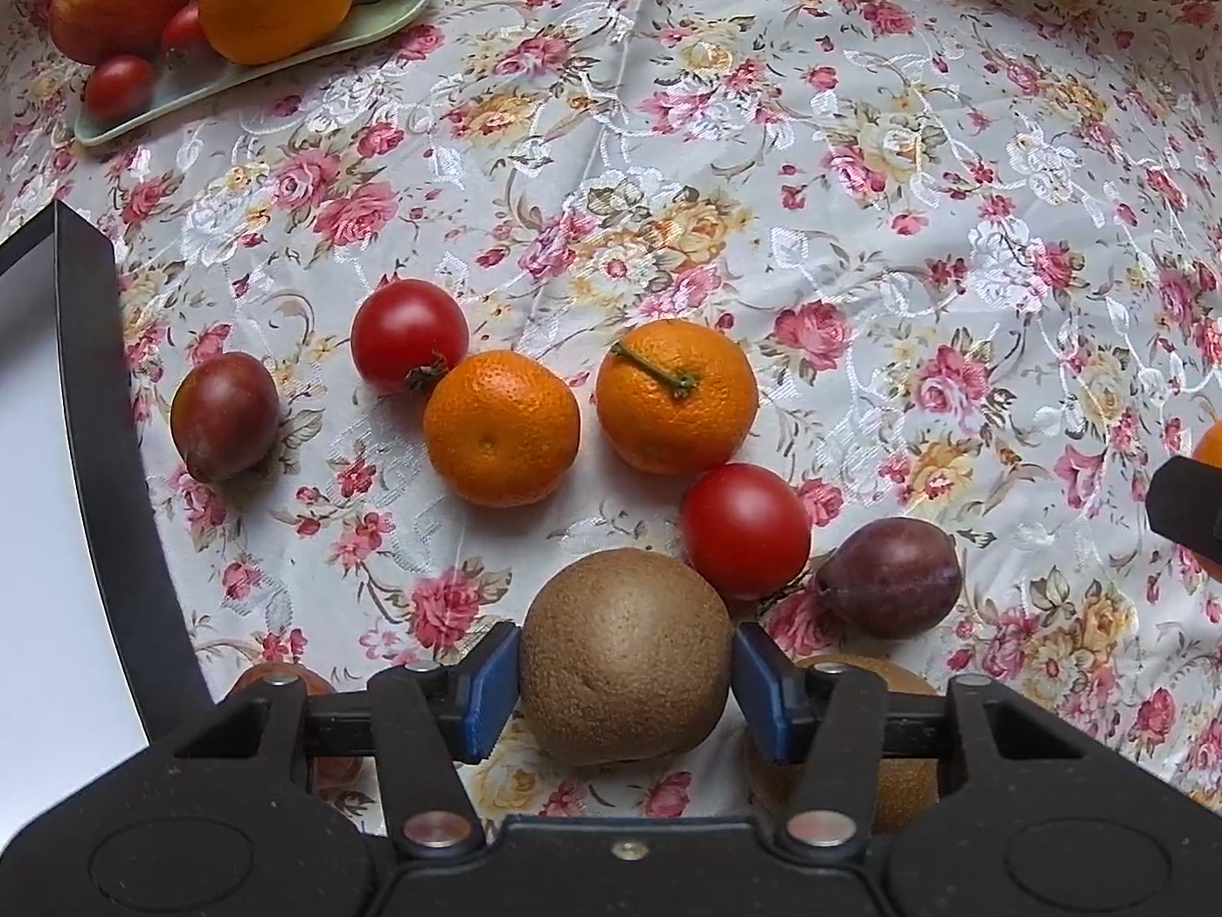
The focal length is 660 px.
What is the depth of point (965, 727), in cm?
7.7
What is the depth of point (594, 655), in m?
0.125
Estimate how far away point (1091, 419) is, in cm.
19.6
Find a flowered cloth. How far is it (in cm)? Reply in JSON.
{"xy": [987, 184], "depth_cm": 20.8}
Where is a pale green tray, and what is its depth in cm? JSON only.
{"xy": [399, 3], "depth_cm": 20.6}
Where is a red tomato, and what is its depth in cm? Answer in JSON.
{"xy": [745, 524], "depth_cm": 15.8}
